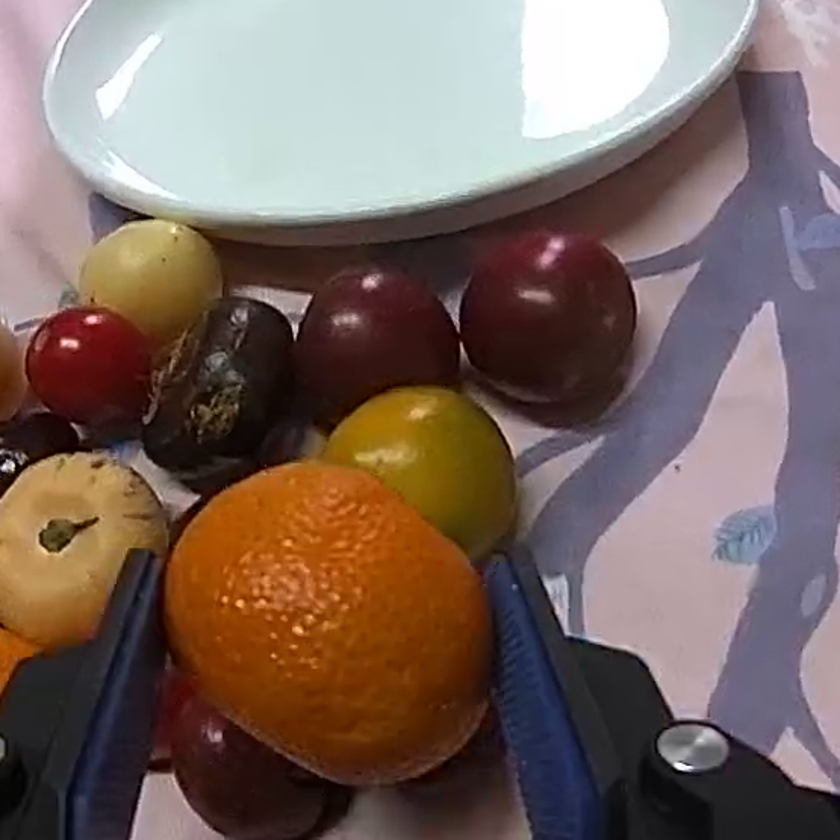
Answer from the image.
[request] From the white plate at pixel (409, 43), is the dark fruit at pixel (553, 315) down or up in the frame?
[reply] down
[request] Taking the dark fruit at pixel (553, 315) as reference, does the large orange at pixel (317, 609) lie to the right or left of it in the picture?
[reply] left
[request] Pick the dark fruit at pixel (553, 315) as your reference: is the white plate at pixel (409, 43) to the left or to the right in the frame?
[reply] left
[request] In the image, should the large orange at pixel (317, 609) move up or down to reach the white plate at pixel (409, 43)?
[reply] up
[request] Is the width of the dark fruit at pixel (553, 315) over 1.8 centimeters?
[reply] yep
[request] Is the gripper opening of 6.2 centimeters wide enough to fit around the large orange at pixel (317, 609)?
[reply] yep
